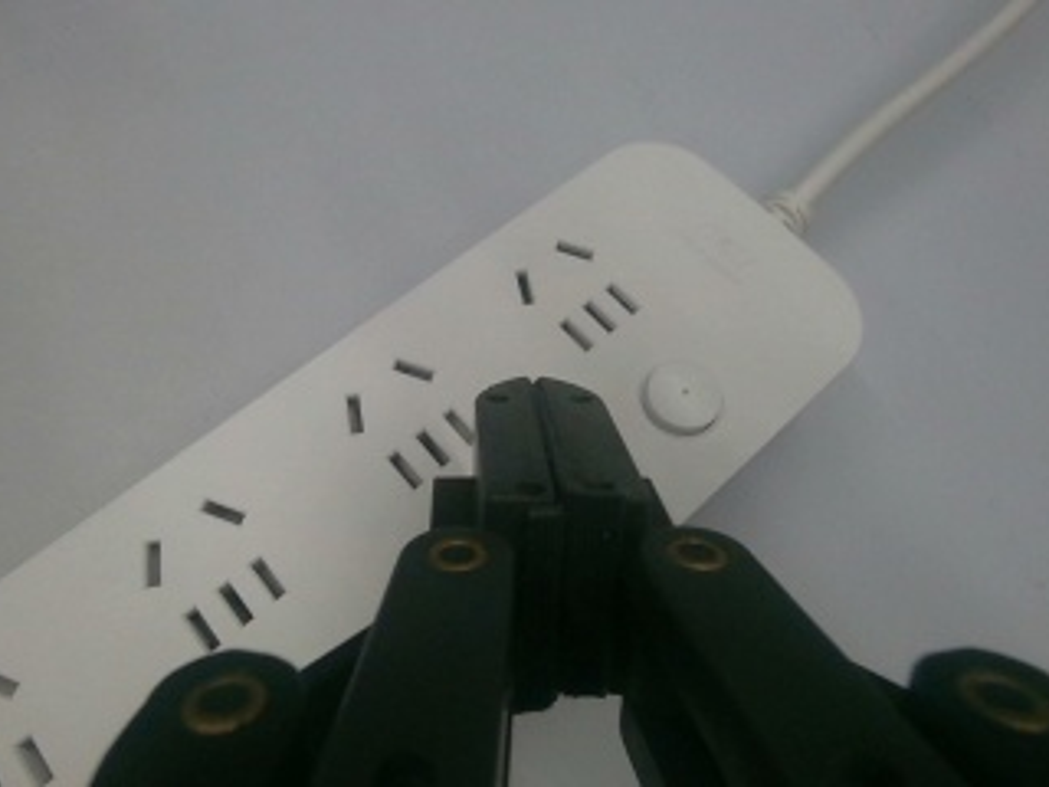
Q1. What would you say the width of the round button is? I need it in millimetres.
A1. 14 millimetres

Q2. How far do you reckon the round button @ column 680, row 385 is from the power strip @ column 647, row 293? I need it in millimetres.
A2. 21 millimetres

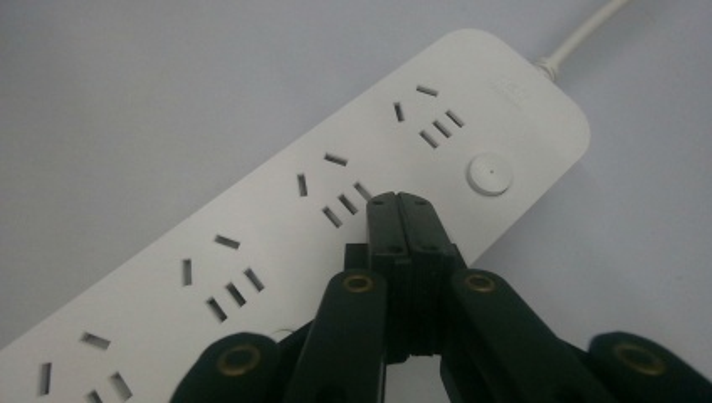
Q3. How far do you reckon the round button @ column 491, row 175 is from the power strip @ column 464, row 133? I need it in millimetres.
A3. 17 millimetres

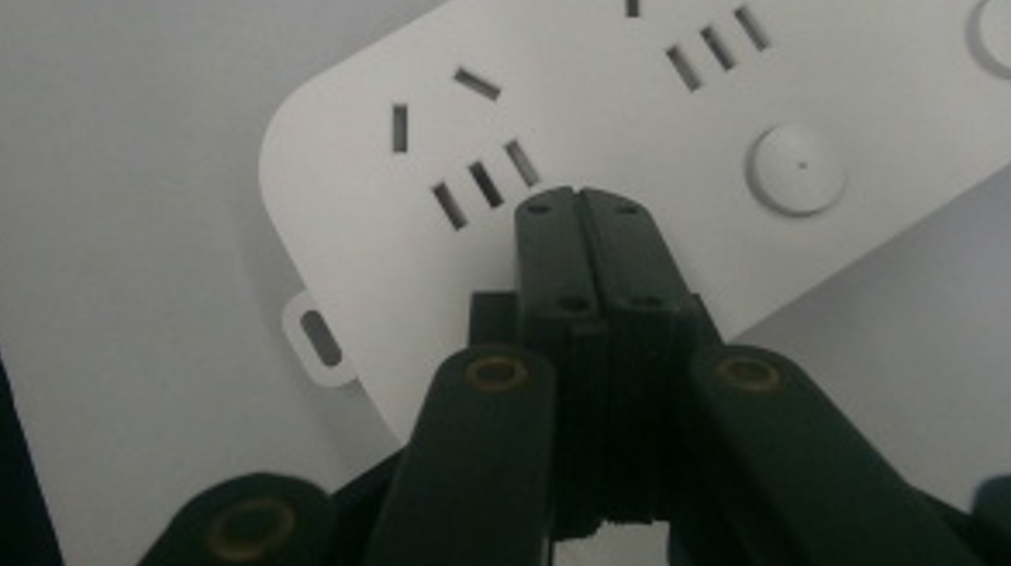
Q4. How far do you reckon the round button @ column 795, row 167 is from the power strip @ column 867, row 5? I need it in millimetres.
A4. 30 millimetres

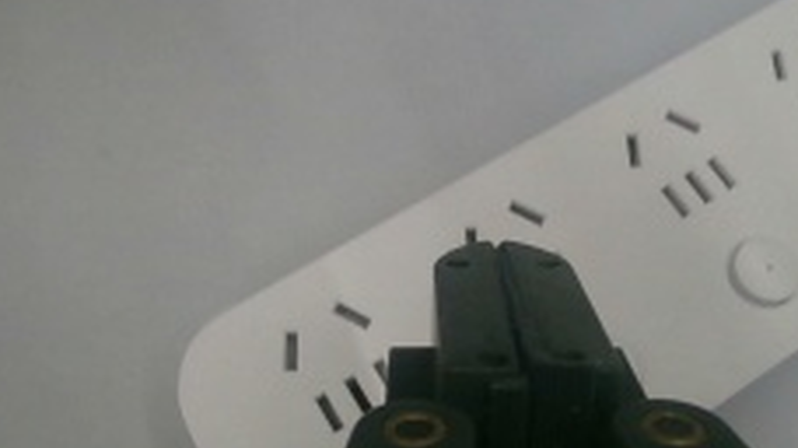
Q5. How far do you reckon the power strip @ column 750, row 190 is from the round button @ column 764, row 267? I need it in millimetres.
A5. 18 millimetres

